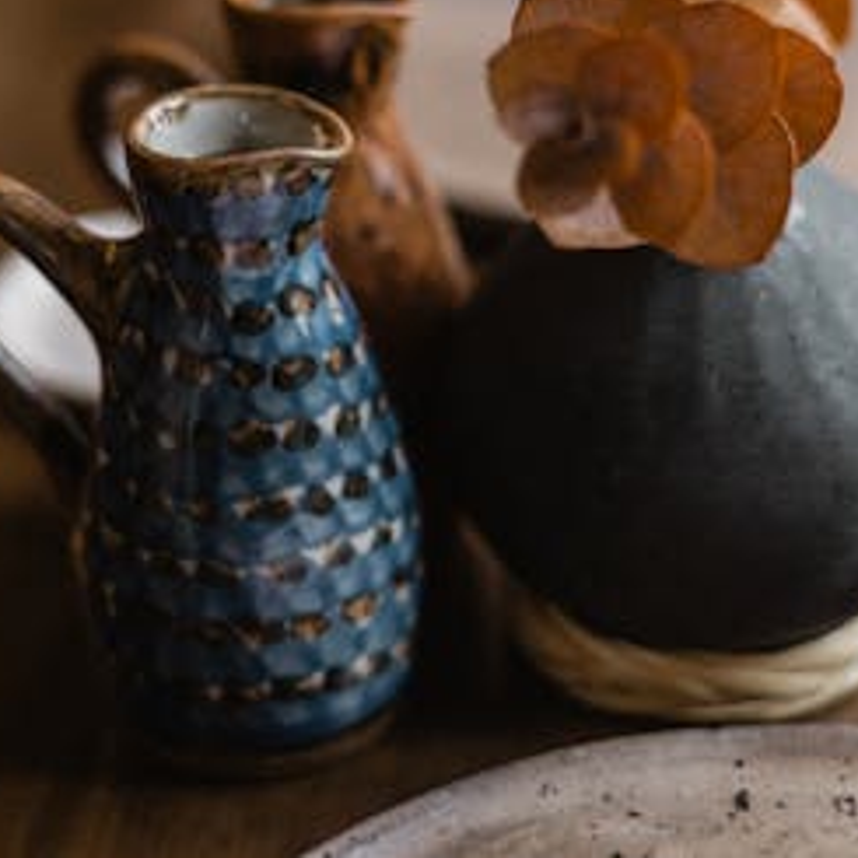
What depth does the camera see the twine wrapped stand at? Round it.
26 in

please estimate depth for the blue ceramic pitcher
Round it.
25 in

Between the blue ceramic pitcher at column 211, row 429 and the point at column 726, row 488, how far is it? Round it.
4 in

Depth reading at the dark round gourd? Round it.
25 in

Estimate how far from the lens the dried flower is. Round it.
24 in

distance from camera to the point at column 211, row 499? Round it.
25 in

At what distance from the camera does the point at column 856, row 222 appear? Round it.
26 in

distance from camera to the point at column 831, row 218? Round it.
26 in

